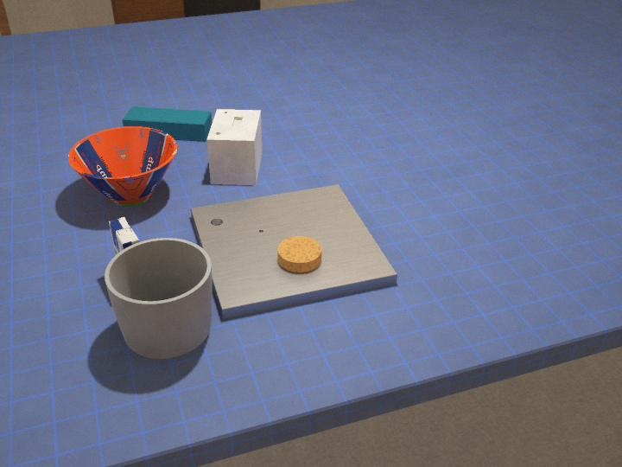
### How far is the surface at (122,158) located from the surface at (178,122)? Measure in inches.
5 inches.

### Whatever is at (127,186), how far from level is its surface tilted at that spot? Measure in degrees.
60°.

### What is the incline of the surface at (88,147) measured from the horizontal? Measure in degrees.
62°.

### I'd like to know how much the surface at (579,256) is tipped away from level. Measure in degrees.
0°.

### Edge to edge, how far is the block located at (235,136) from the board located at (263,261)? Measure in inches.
2 inches.

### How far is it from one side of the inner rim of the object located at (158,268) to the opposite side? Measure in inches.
3 inches.

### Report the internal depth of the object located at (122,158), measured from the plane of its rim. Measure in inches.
2 inches.

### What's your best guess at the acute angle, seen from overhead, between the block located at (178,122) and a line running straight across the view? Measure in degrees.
6°.

